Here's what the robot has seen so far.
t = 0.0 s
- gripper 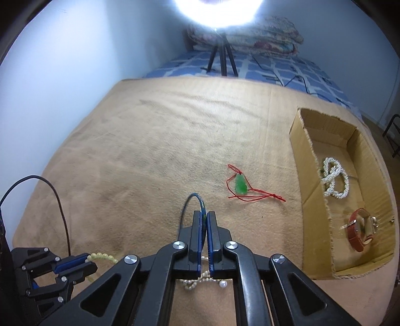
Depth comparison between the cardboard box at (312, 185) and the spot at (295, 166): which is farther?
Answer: The spot at (295, 166)
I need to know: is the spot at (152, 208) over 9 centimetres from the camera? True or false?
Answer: True
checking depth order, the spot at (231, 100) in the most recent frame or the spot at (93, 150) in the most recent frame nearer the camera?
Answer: The spot at (93, 150) in the most recent frame
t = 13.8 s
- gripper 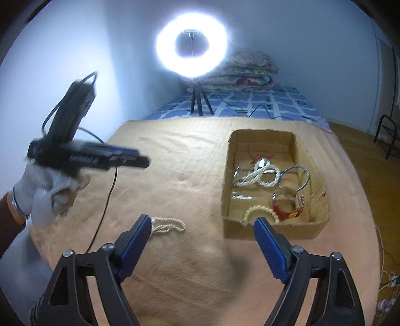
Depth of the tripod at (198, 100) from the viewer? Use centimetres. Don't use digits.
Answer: Sixty-one centimetres
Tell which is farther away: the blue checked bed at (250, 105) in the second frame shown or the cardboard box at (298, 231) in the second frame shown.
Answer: The blue checked bed
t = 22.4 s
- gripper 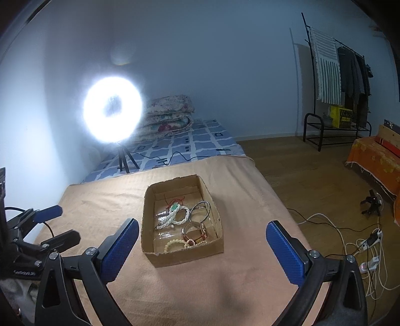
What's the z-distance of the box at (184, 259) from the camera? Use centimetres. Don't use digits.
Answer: Twenty-eight centimetres
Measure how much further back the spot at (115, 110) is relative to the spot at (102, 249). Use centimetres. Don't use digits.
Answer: Fifty-three centimetres
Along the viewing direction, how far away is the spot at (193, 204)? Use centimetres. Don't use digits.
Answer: Forty-five centimetres
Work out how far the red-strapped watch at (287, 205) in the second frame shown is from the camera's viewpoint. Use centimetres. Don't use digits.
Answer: Twenty-four centimetres
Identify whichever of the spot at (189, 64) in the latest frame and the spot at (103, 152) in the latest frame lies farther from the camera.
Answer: The spot at (189, 64) in the latest frame
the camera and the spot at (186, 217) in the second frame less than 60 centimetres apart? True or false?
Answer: True
